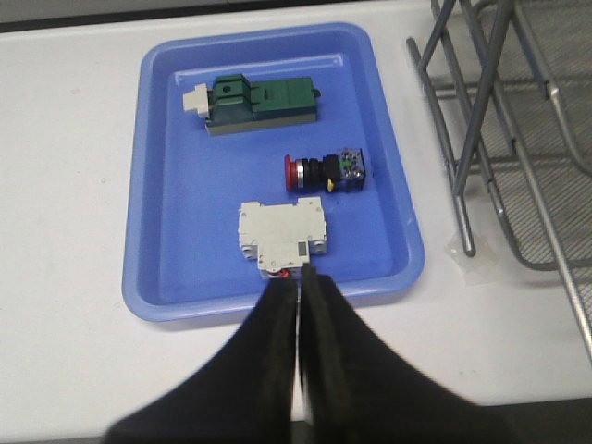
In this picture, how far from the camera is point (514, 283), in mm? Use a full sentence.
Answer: In this image, the depth of point (514, 283) is roughly 400 millimetres.
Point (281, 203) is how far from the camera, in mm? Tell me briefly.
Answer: Point (281, 203) is at a depth of 447 millimetres.
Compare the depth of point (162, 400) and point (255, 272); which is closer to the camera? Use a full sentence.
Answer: Looking at point (162, 400) and point (255, 272), what sits nearer the lens is point (162, 400).
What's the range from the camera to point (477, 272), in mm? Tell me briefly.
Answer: The depth of point (477, 272) is 406 millimetres.
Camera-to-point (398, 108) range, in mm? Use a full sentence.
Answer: From the look of it, point (398, 108) is 497 millimetres from the camera.
